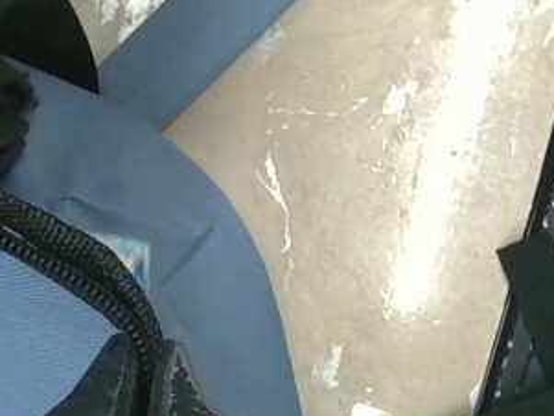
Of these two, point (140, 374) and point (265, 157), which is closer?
point (140, 374)

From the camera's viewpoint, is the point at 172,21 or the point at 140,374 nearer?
the point at 140,374

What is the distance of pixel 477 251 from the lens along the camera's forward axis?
1.141ft

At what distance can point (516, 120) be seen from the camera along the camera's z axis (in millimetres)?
353

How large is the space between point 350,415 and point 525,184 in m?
0.135

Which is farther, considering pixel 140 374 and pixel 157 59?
pixel 157 59

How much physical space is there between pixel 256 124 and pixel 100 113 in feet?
0.247

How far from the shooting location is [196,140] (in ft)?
1.141

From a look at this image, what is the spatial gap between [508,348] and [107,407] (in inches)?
10.96

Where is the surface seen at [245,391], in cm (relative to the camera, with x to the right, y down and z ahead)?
(-1.4, 8.2, 32.0)

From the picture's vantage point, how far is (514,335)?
0.343 m

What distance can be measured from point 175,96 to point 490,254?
0.166 m

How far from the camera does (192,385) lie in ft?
0.375

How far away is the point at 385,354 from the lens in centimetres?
34.3

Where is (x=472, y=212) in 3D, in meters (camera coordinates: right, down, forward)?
(0.090, 0.003, 0.349)

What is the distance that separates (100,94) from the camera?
1.125 ft

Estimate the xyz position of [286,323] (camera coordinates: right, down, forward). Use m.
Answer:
(0.004, 0.055, 0.343)

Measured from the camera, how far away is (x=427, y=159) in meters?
0.351

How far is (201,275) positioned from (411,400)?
0.116 m

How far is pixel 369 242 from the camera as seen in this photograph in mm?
347
